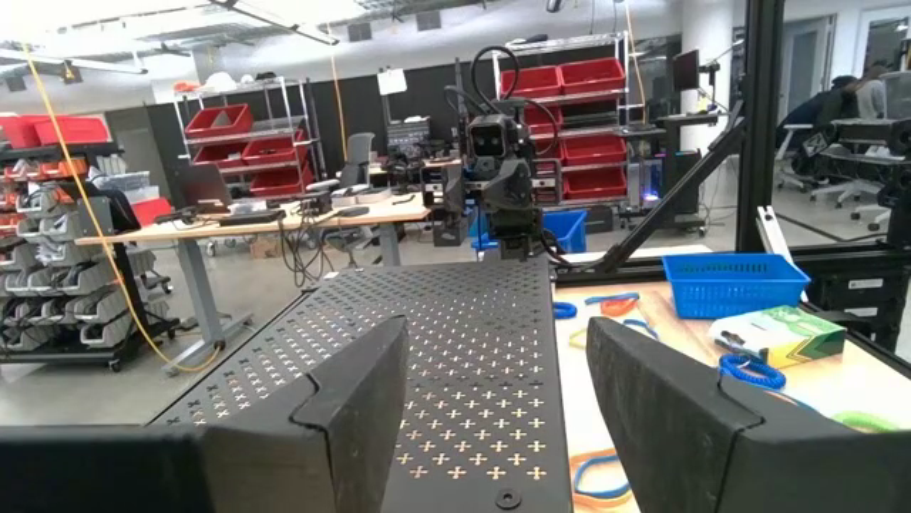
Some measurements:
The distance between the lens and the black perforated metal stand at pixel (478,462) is 19 cm.
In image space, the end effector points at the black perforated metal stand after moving down.
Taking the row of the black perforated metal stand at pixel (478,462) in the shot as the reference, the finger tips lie above it.
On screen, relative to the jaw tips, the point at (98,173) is higher.
